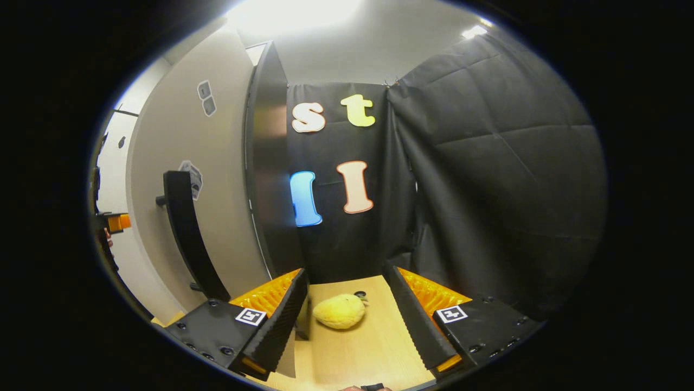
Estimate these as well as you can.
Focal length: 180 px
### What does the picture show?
A fisheye view past two black and orange gripper fingers shows a yellow object on a wooden surface, with colourful letters on black cloth behind it.

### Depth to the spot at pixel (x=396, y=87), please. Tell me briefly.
Roughly 33.6 inches.

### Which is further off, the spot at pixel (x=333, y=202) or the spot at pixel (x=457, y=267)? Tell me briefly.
The spot at pixel (x=333, y=202), I'd say.

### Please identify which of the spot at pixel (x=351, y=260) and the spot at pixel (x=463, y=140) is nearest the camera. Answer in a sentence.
The nearer one is the spot at pixel (x=463, y=140).

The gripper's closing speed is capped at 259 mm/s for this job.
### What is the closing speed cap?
259 mm/s

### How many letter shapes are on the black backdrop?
There are four letter shapes on the backdrop.

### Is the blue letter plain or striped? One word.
Plain

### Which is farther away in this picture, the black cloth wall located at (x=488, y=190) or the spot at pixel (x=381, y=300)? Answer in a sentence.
My answer is the spot at pixel (x=381, y=300).

